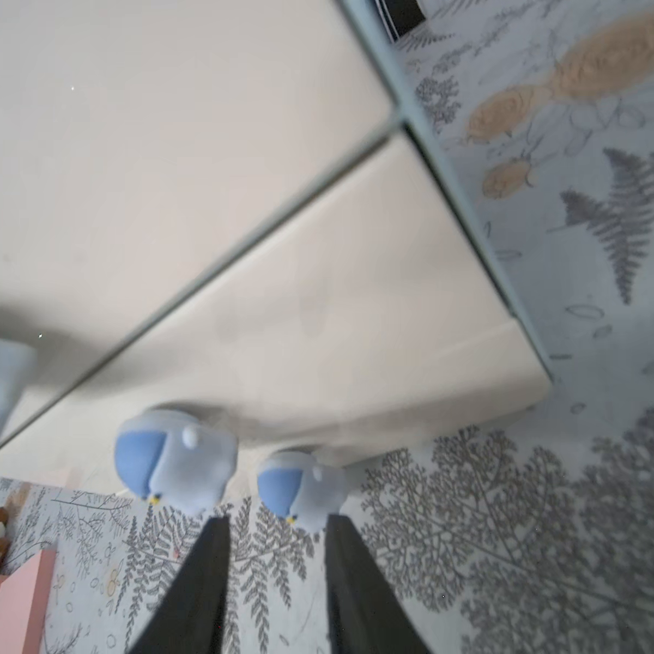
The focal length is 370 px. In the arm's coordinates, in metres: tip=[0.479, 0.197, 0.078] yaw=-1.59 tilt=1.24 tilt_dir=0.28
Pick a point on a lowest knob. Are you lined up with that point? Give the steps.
Lowest knob: pixel (298, 490)
Going straight down, the gripper lands at: (386, 564)
Offset right in the picture ≈ -0.009 m
Offset up in the picture ≈ 0.017 m
Picture right, in the arm's axes = (cos(yaw), sin(yaw)) = (cos(-1.59), sin(-1.59)) = (-0.019, -1.000)
Picture up, in the arm's axes = (-sin(yaw), cos(yaw)) = (1.000, -0.019)
Move = offset right × picture right + offset up × picture up = -0.009 × (-0.019, -1.000) + 0.017 × (1.000, -0.019) = (0.017, 0.009) m
Goal = tip + move = (0.479, 0.197) + (0.017, 0.009) = (0.496, 0.206) m
Length of the move = √(0.017² + 0.009²) = 0.019 m
Lined up (within 0.02 m)? 0.019 < 0.02, so yes
